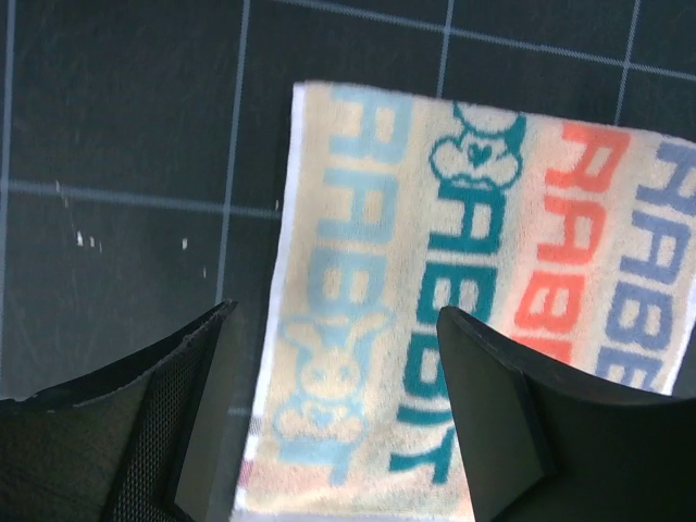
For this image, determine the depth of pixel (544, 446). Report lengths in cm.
Looks like 7.2cm.
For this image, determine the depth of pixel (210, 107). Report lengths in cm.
Looks like 21.2cm.
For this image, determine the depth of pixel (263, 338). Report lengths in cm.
Looks like 23.1cm.
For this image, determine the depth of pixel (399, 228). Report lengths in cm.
Looks like 23.2cm.
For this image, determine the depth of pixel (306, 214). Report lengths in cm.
Looks like 22.1cm.
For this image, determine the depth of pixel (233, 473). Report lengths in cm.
Looks like 23.7cm.
